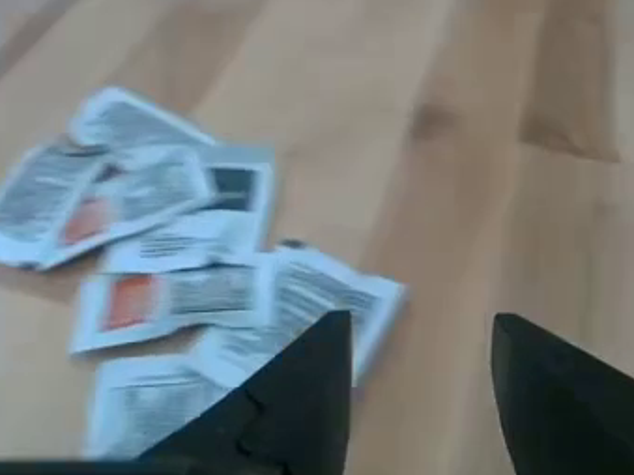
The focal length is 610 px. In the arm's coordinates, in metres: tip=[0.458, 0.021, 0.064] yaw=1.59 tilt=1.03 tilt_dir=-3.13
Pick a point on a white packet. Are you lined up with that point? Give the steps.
White packet: at (133, 305)
Spot straight below the gripper: (400, 463)
Offset right in the image ≈ -0.082 m
Offset up in the image ≈ 0.047 m
Image right, in the arm's axes = (cos(yaw), sin(yaw)) = (cos(1.59), sin(1.59)) = (-0.019, 1.000)
Image up, in the arm's axes = (-sin(yaw), cos(yaw)) = (-1.000, -0.019)
Move = offset right · image right + offset up · image up = -0.082 · (-0.019, 1.000) + 0.047 · (-1.000, -0.019) = (-0.045, -0.083) m
New position = tip + move = (0.458, 0.021) + (-0.045, -0.083) = (0.413, -0.062) m
Length of the move = √((-0.045)² + (-0.083)²) = 0.094 m
Lined up (within 0.02 m)? 0.094 ≥ 0.02, so no
